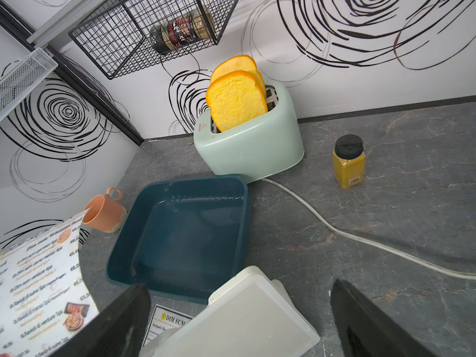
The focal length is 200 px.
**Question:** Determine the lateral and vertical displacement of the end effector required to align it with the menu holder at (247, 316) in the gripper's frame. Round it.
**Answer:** 0 inches to the right and 5 inches down.

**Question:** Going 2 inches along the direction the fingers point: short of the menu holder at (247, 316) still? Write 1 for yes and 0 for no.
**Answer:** 1

